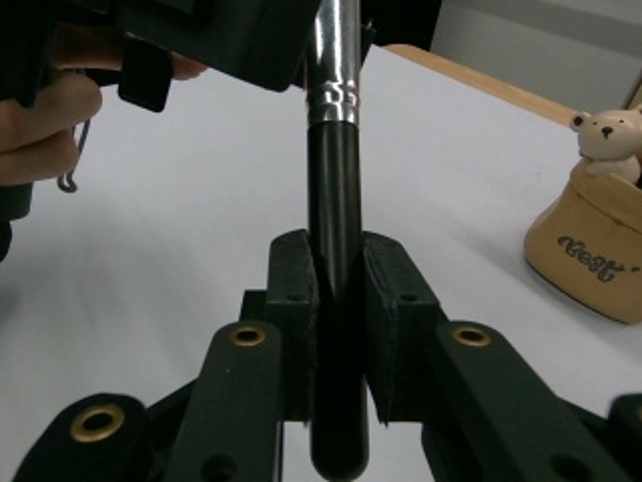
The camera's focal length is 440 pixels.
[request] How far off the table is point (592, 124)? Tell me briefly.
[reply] Its height is 9.6 cm.
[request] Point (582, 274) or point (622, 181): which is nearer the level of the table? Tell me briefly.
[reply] Point (582, 274) is lower.
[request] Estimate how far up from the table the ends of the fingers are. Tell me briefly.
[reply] The drop is 11.2 cm.
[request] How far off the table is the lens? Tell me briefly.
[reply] The camera is at 19.1 cm.
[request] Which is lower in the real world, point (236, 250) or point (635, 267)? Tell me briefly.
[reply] Point (236, 250) is lower.
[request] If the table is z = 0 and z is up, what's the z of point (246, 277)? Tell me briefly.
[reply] Its height is 0.0 cm.
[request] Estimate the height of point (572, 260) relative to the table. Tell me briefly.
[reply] Its height is 2.7 cm.
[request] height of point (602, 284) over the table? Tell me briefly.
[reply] It's 2.4 cm up.
